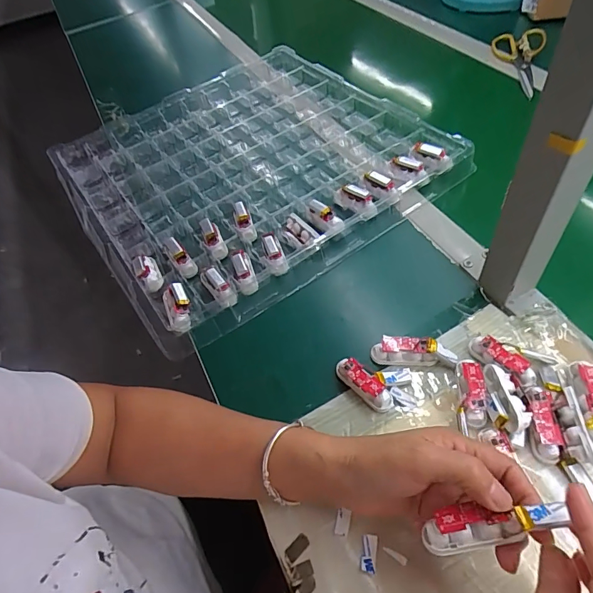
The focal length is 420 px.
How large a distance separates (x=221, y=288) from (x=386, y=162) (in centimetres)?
29.0

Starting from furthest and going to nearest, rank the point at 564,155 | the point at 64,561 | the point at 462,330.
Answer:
1. the point at 462,330
2. the point at 564,155
3. the point at 64,561

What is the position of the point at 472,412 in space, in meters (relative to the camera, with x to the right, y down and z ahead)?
(0.150, 0.099, 0.357)

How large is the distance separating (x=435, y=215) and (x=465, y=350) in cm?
20.3

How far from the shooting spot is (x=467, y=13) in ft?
2.80

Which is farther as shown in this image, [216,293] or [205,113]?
[205,113]

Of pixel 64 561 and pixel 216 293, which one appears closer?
pixel 64 561

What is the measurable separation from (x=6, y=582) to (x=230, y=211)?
0.44 metres

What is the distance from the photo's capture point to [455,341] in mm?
414

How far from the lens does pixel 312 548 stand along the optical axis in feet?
1.05

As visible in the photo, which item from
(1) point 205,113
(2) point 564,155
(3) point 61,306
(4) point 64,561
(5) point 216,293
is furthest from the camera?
(3) point 61,306

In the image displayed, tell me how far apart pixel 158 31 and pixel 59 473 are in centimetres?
131.0

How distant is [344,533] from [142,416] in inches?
7.31

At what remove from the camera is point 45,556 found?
238 mm

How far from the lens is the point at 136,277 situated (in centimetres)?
47.8

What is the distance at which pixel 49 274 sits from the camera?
1.73 metres

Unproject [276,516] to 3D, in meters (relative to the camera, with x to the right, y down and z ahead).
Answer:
(-0.016, 0.177, 0.335)

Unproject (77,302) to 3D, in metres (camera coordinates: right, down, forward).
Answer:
(-0.907, 0.025, 1.725)

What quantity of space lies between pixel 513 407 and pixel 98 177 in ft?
2.12

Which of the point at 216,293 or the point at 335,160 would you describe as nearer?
the point at 216,293

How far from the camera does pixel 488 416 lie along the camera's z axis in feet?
1.16

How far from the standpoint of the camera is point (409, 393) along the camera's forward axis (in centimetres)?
38.6

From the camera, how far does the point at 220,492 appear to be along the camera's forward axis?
33.9 cm
